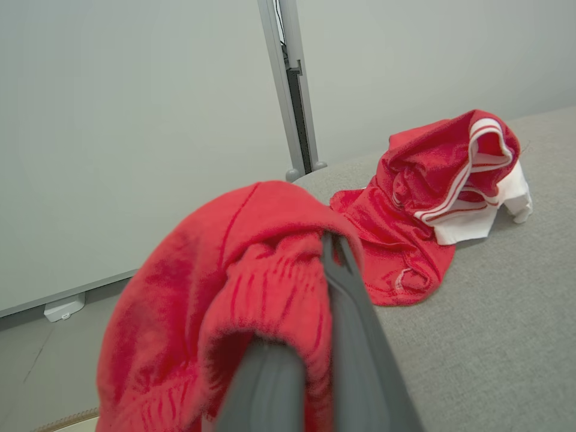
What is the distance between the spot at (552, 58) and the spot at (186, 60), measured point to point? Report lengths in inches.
39.0 in
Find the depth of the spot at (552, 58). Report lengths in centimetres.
74.0 cm
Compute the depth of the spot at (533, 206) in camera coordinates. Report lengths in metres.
0.286 m
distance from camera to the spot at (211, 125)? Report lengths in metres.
0.689 m
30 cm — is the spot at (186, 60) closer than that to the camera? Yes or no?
no
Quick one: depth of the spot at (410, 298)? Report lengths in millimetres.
234 mm
